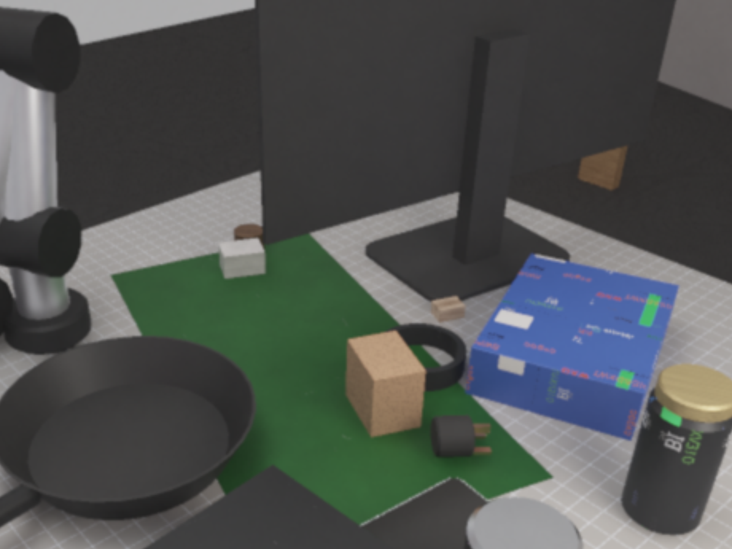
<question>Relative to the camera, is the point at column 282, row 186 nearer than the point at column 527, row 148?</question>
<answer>yes</answer>
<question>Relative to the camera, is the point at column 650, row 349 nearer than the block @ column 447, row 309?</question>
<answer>yes</answer>
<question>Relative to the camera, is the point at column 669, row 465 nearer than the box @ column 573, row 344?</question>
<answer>yes</answer>
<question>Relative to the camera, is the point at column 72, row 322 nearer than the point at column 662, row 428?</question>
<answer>no</answer>
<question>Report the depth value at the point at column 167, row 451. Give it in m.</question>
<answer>Close to 0.770 metres.</answer>
